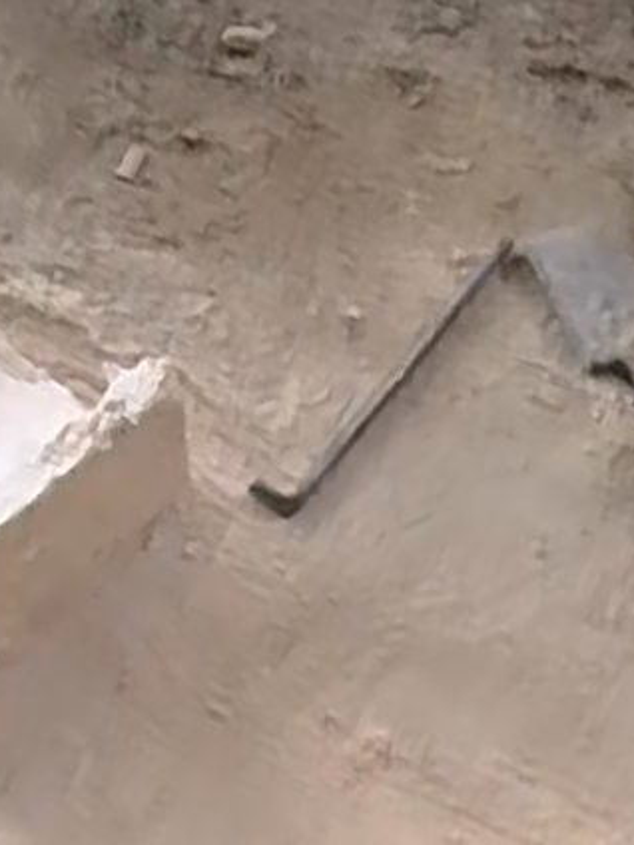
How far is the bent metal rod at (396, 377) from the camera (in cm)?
75.6
